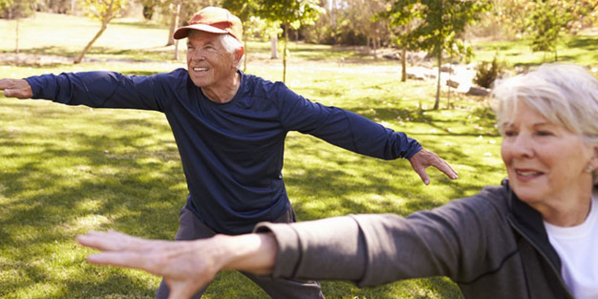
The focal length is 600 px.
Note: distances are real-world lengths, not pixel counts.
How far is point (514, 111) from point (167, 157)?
8.05m

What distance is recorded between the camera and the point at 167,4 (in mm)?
29875

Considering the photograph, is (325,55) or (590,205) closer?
(590,205)

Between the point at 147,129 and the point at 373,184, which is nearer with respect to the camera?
the point at 373,184

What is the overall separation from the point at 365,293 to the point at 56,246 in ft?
9.64

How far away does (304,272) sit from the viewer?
1.60 m

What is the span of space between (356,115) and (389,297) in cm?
205

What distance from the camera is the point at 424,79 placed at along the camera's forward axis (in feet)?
76.7

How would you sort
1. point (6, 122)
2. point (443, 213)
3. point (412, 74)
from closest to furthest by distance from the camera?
point (443, 213) < point (6, 122) < point (412, 74)

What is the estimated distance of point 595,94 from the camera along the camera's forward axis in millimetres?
1914

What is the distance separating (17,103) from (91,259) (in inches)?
539

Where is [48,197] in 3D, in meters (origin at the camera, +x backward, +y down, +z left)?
(-7.04, 0.56, 2.93)

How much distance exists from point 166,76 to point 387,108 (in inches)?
523

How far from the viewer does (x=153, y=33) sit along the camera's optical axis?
48.0 m

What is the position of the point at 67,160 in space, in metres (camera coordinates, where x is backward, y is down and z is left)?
(-8.74, 0.16, 3.37)

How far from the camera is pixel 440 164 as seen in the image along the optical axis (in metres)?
3.38

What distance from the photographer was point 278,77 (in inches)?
909

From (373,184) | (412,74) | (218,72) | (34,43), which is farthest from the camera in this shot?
(34,43)

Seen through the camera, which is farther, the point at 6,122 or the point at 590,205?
the point at 6,122

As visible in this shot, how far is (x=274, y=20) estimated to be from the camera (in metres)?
15.8

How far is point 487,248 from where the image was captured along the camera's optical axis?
1.90m

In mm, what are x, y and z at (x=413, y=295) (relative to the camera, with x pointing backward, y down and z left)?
(-5152, 1252, -984)

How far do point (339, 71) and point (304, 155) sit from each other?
16.6 meters
